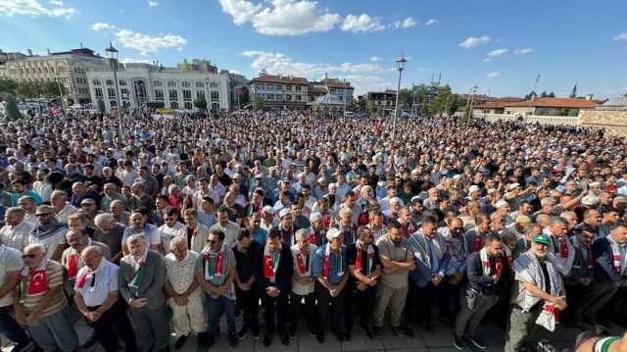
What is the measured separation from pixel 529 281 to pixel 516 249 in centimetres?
90

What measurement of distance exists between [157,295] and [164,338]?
2.33 feet

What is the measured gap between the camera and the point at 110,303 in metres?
2.99

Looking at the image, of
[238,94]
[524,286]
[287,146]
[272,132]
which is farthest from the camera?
[238,94]

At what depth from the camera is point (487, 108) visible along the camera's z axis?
53000 mm

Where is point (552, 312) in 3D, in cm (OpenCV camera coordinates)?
(277, 158, 293)

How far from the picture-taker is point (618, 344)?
177cm

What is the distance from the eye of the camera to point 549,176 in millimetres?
7965

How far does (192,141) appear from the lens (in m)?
13.2

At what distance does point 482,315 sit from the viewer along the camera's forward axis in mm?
3469

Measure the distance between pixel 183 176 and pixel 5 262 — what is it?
4.52m

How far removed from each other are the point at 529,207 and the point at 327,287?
3.92 metres

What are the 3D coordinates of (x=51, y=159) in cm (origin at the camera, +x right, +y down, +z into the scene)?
(-746, -47, 717)

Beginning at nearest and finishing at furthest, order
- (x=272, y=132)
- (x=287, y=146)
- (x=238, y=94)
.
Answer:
(x=287, y=146) < (x=272, y=132) < (x=238, y=94)

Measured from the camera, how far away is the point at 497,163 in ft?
33.7

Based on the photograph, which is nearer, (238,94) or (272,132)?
(272,132)

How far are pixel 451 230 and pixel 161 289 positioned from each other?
3.97m

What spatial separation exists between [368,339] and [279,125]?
22190 mm

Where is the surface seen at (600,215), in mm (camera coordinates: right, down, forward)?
(4479, 613, 3938)

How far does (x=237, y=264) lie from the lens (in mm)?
3439

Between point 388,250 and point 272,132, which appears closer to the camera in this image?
point 388,250

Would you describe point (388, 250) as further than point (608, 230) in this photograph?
No

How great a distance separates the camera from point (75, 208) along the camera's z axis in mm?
4609
